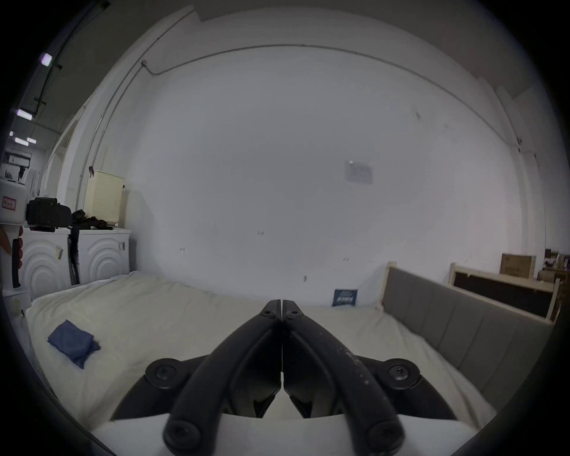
[INFO] point (x=147, y=313) z distance from camera: 23.0 inches.
[INFO] 3D distance between point (x=337, y=305) and point (x=212, y=236): 41.6 inches.
[INFO] greater camera distance (point (x=169, y=142), point (x=233, y=315)): Point (x=169, y=142).
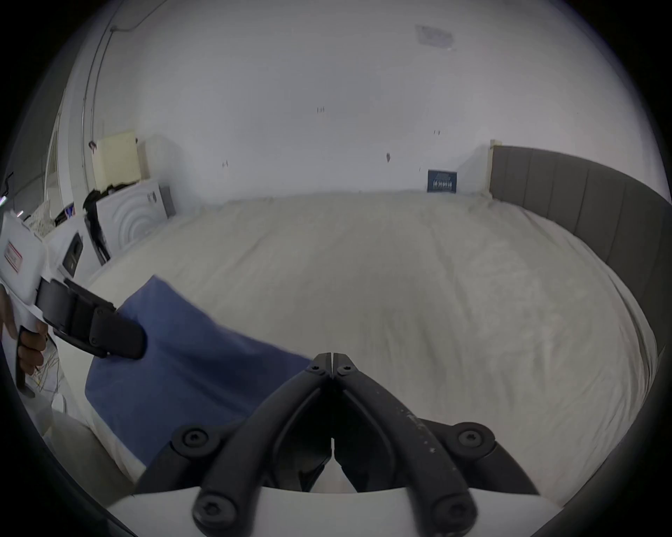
[INFO] point (x=458, y=290) z distance from camera: 10.6 inches.
[INFO] 3D distance between point (x=424, y=364) and point (x=252, y=333): 8.4 inches.
[INFO] greater camera distance (point (x=233, y=188), point (x=252, y=333)): Point (x=233, y=188).
